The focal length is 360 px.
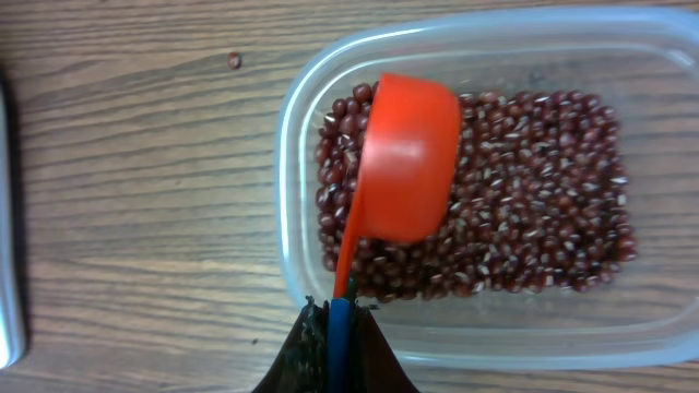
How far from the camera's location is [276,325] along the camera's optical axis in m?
0.202

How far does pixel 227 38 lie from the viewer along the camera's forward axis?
0.203 meters

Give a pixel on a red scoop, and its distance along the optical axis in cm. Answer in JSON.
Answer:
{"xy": [404, 164], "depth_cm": 12.2}

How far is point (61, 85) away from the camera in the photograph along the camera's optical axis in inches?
8.40

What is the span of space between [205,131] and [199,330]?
0.381ft

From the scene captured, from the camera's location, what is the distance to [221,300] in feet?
0.672

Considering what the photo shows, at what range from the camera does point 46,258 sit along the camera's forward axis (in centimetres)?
21.6

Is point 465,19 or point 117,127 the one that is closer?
point 465,19

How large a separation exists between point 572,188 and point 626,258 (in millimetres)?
36

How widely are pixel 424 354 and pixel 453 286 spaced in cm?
5.9

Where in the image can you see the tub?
[296, 143]

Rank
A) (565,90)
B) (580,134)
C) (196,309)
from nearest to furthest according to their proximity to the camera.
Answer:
1. (580,134)
2. (565,90)
3. (196,309)

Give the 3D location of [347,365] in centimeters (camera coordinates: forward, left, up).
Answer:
(7.3, 0.0, -3.5)

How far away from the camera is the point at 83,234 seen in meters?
0.213

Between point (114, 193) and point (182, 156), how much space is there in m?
0.049

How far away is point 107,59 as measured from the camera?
0.210 m

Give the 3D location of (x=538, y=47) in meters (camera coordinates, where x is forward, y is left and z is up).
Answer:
(0.184, -0.101, 0.077)

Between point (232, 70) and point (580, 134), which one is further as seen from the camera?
point (232, 70)

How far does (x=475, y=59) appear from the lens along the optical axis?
0.187 metres
